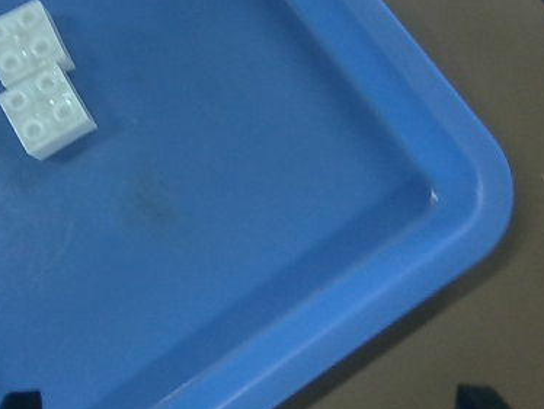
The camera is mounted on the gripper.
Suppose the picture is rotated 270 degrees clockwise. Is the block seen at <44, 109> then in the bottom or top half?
bottom
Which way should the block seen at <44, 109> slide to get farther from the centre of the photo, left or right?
left
